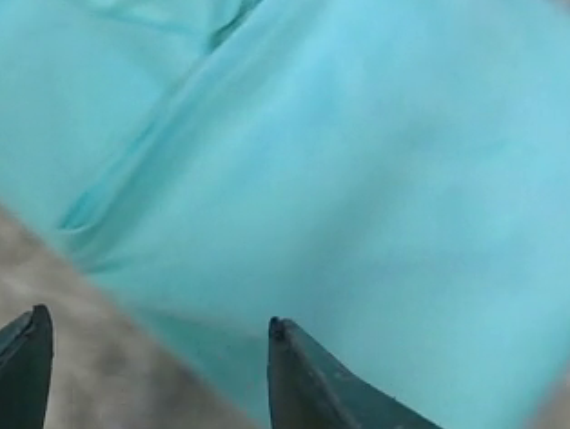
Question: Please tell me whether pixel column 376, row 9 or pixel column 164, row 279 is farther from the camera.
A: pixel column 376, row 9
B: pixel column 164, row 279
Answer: A: pixel column 376, row 9

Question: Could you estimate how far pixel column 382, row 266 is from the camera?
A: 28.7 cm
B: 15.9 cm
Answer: A: 28.7 cm

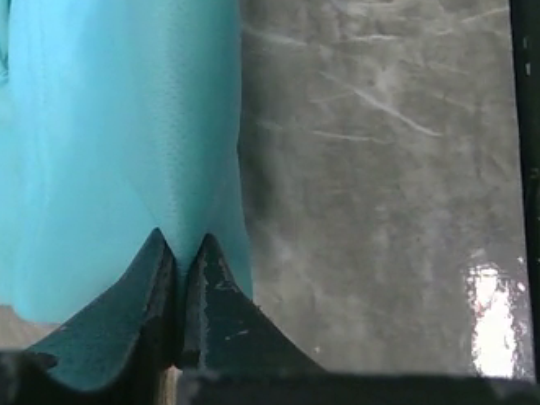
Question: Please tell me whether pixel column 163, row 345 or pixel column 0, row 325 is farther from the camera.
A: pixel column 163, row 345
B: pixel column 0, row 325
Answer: B: pixel column 0, row 325

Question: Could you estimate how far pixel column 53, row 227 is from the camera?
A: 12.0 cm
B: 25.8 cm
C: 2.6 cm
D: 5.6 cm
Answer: B: 25.8 cm

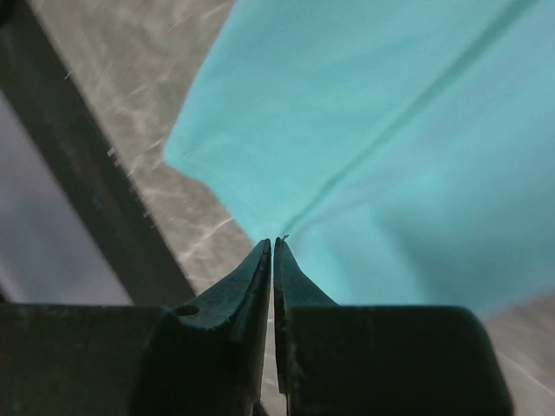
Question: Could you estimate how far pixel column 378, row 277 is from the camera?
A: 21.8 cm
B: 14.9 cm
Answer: A: 21.8 cm

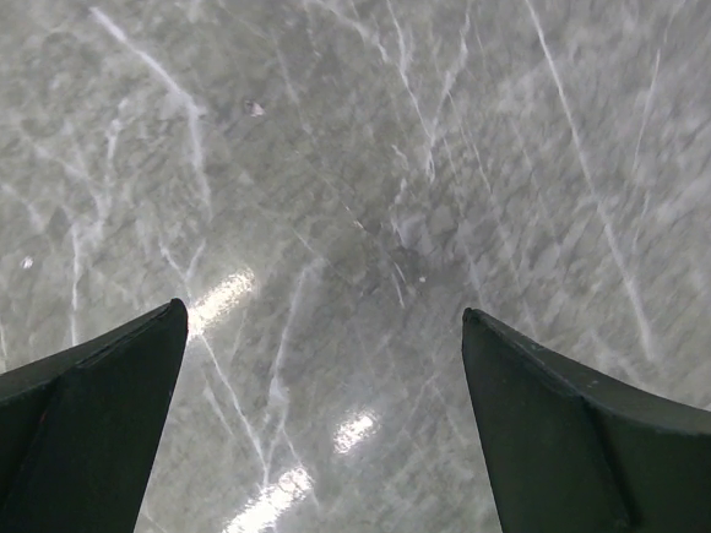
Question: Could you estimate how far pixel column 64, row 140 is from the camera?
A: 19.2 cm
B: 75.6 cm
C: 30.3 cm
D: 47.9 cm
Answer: C: 30.3 cm

